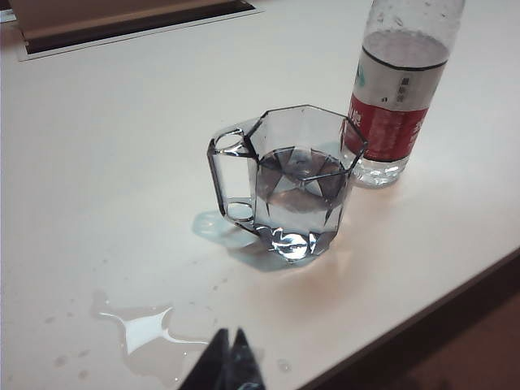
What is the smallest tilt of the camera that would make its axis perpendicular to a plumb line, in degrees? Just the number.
47
